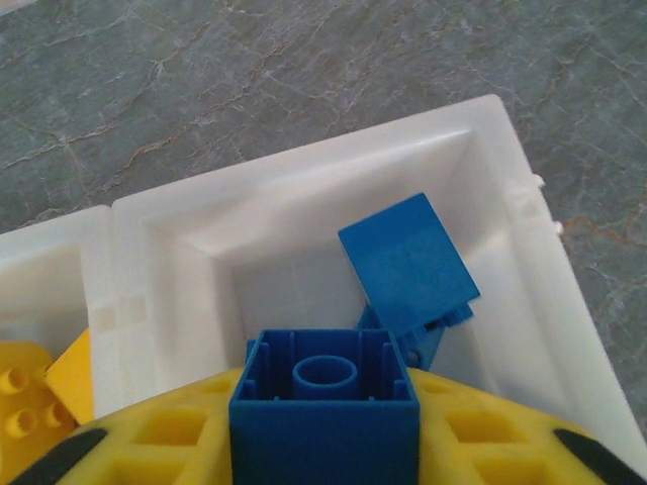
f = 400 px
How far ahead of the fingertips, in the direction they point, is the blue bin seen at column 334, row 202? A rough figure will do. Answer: About 6 cm
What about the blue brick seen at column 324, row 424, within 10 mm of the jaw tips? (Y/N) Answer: N
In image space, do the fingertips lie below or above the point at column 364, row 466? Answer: Above
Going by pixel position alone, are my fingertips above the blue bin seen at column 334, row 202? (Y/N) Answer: N
